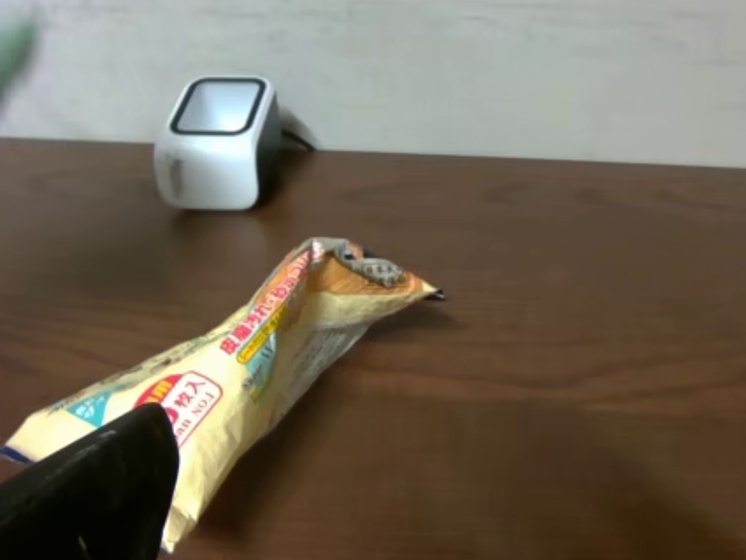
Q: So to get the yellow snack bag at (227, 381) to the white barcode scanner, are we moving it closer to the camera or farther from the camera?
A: Farther.
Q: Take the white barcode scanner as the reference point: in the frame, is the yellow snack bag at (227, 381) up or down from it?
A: Down.
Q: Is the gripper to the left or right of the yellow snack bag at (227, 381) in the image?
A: Right.
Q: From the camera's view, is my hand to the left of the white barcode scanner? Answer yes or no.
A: No.
